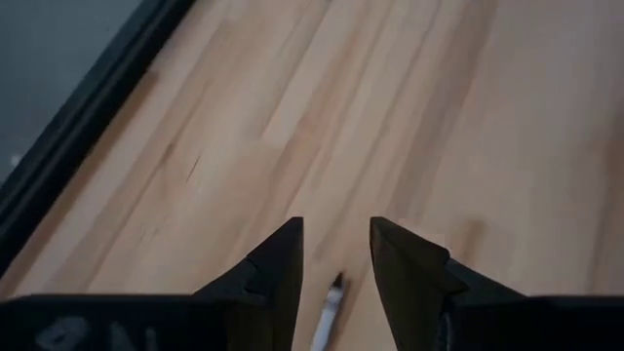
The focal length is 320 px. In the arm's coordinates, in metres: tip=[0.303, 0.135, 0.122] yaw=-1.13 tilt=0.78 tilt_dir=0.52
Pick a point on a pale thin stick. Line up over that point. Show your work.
Pale thin stick: pixel (329, 311)
Going straight down, the gripper lands at: (343, 277)
Error right in the image ~ -0.012 m
Error up in the image ~ -0.022 m
Image right, in the arm's axes = (cos(yaw), sin(yaw)) = (cos(-1.13), sin(-1.13)) = (0.427, -0.904)
Image up, in the arm's axes = (-sin(yaw), cos(yaw)) = (0.904, 0.427)
Move = error right * image right + error up * image up = -0.012 * (0.427, -0.904) + (-0.022) * (0.904, 0.427) = (-0.025, 0.001) m
New position = tip + move = (0.303, 0.135) + (-0.025, 0.001) = (0.278, 0.136) m
Length of the move = sqrt((-0.025)**2 + 0.001**2) = 0.025 m
Lined up already (within 0.02 m)? 0.025 >= 0.02, so no
